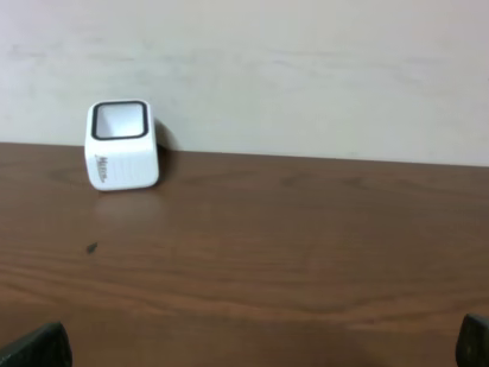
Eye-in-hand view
- true width of the scanner at (x=124, y=144) (cm): 8
- lens-to-scanner at (x=124, y=144) distance (cm): 47
